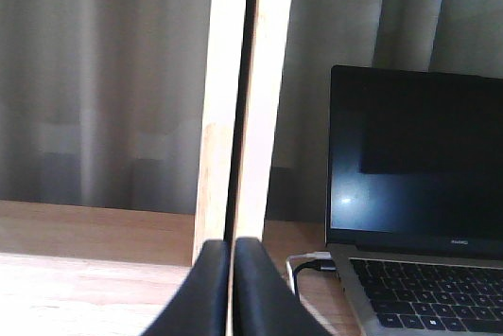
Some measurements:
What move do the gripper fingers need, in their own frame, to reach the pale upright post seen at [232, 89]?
0.3 centimeters right; 0.8 centimeters up; 16.0 centimeters forward.
